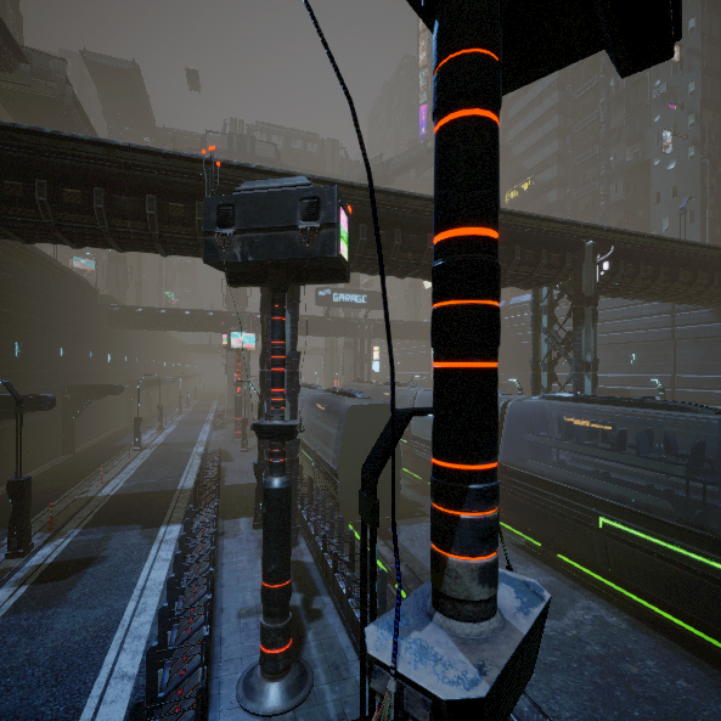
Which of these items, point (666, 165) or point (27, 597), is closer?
point (27, 597)

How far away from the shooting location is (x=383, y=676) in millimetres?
1300

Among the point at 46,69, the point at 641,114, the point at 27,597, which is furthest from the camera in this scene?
the point at 641,114

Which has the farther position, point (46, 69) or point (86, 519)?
point (46, 69)

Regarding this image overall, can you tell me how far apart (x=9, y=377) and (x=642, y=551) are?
28511 millimetres

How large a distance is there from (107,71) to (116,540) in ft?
185

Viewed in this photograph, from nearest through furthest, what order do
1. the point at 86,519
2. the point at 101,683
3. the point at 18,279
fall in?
the point at 101,683 → the point at 86,519 → the point at 18,279

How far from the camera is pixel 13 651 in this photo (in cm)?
821

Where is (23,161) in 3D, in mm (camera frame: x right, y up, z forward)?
(-8975, 5297, 10558)

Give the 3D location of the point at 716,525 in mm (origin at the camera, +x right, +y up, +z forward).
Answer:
(9870, -4595, 10610)

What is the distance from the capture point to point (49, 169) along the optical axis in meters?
10.8

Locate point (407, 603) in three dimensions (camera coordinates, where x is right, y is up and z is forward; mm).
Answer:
(204, -1047, 1644)

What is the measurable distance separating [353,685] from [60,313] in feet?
98.1

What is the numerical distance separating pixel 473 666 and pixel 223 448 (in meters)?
31.5

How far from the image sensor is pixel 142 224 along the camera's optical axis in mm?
11875

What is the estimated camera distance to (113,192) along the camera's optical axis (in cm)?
1167

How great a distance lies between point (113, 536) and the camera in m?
14.0

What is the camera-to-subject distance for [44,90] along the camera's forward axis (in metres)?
29.2

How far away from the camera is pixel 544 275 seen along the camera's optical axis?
17.1 metres

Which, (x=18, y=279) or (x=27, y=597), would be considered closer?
(x=27, y=597)

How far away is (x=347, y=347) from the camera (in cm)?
5514

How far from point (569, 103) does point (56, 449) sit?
2471 inches

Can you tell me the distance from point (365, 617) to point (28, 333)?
2784cm
